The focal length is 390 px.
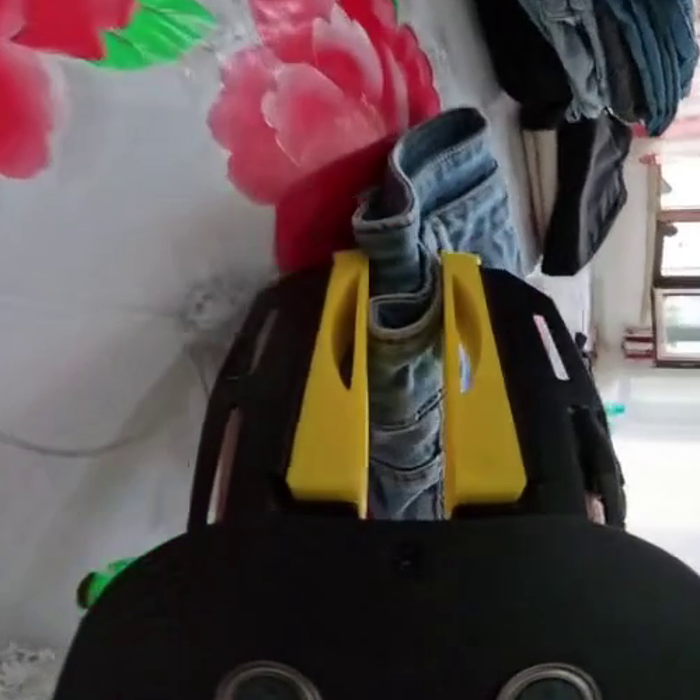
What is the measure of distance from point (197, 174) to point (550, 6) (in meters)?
0.386

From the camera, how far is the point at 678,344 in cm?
216.0

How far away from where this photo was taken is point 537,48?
310 millimetres

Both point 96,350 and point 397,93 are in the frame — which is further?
point 397,93

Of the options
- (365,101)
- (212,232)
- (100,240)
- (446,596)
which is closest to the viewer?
(446,596)

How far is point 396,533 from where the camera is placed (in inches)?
2.26

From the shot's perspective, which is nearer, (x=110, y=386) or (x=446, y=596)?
(x=446, y=596)

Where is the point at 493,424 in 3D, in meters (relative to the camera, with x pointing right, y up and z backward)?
(0.027, -0.015, -0.074)

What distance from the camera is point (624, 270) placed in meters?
1.994

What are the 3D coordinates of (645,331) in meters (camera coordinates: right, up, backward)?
(2.015, 0.028, -2.227)

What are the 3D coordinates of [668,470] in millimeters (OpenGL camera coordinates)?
(1913, -887, -1929)

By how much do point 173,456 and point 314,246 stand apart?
106mm

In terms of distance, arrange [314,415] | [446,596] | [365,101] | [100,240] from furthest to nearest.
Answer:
1. [365,101]
2. [100,240]
3. [314,415]
4. [446,596]

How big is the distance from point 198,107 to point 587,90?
1.458ft

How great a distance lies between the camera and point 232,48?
11.9 centimetres

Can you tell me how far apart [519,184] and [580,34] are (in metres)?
0.239

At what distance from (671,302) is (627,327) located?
375mm

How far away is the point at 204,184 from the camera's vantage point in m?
0.127

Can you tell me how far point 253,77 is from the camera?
131mm

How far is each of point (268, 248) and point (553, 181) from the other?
1.825ft

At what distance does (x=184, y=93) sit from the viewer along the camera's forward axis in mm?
111

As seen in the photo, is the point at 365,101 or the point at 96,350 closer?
the point at 96,350

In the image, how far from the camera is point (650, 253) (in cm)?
183.0
